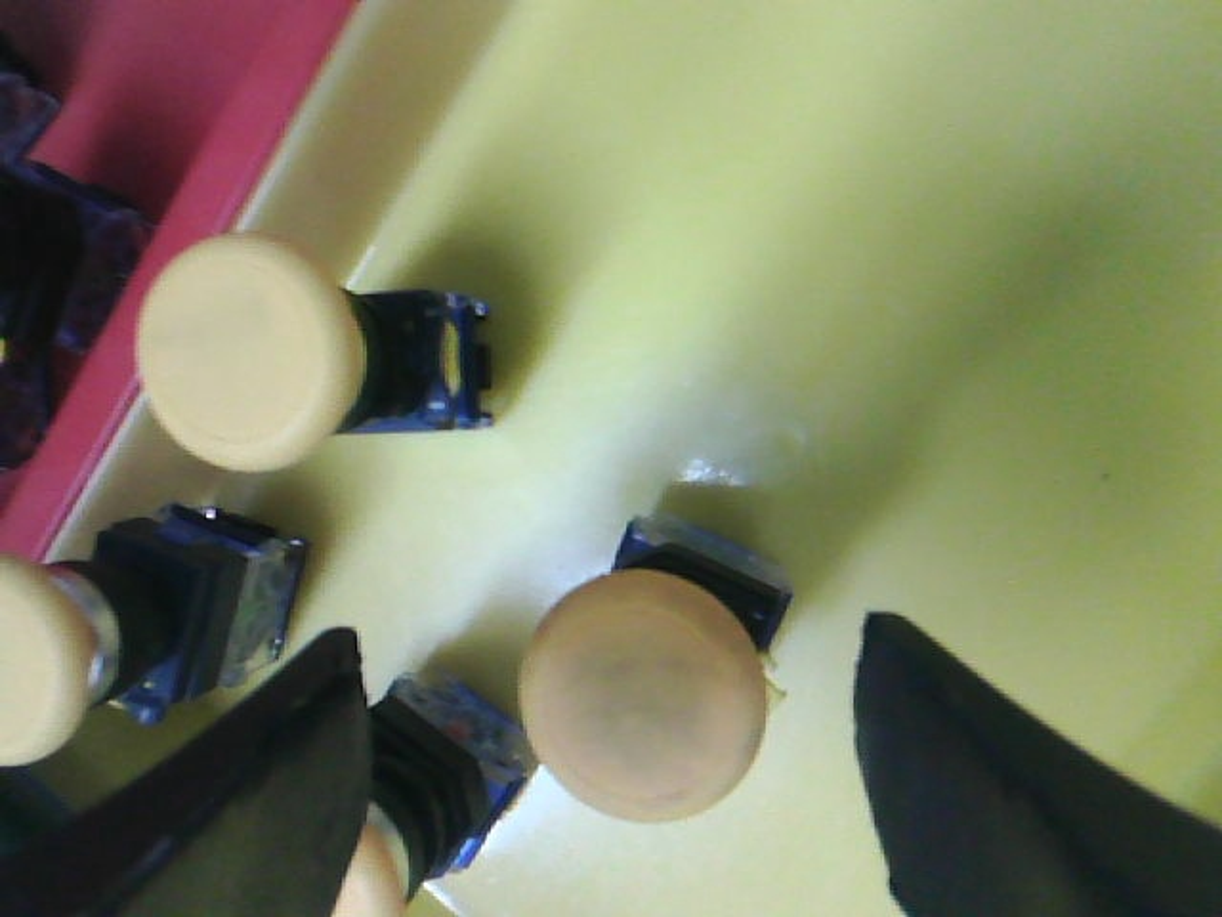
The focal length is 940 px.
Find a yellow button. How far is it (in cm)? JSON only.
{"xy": [249, 342], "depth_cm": 15.3}
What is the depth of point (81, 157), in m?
0.244
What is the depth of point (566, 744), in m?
0.149
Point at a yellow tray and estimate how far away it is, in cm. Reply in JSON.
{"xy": [850, 285], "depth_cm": 20.8}
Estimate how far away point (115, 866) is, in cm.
6.7
